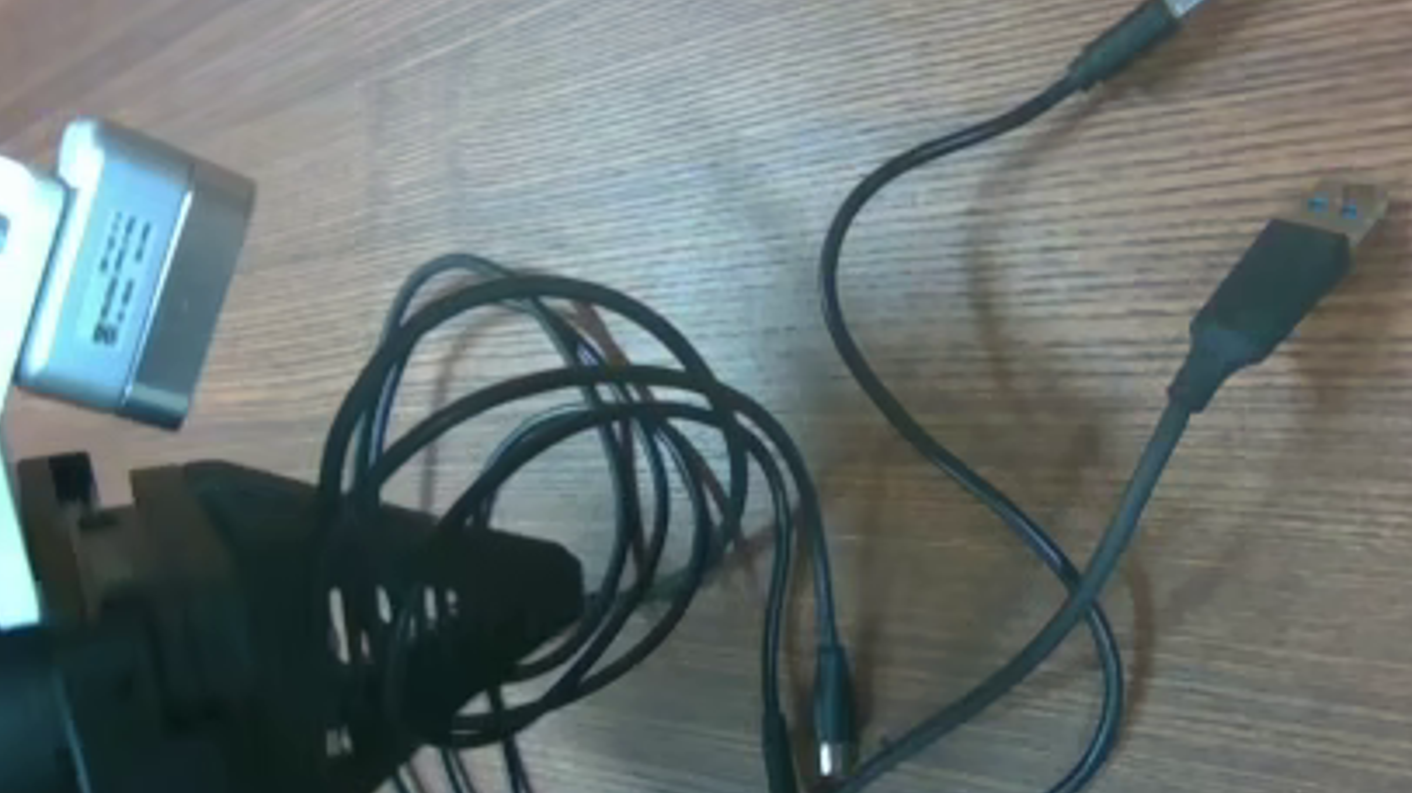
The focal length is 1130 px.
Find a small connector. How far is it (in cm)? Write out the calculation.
Location: (1292, 269)
Edges: (1173, 391), (1368, 183)
Size in the image = sqrt((1368 - 1173)^2 + (391 - 183)^2) = 285 px
Physical size ≈ 4.9 cm
Distance from the camera = focal length * physical size / size in the image = 1130 * 4.9 / 285 = 19.4 cm
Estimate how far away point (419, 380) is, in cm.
33.4
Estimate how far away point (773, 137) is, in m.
0.260
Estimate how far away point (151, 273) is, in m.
0.168
